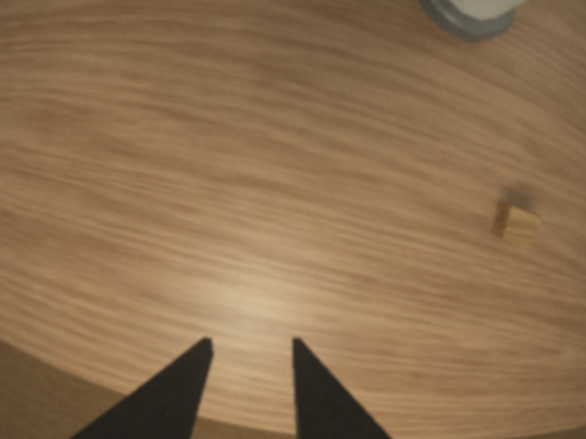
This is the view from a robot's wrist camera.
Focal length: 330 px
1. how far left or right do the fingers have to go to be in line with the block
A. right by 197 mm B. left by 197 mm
A
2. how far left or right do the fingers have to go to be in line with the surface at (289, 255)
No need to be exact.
right by 19 mm
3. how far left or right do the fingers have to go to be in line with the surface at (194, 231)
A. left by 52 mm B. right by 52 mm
A
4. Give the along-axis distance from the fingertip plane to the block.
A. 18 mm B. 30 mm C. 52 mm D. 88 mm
D
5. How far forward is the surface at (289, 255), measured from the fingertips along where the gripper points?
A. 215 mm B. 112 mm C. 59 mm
B
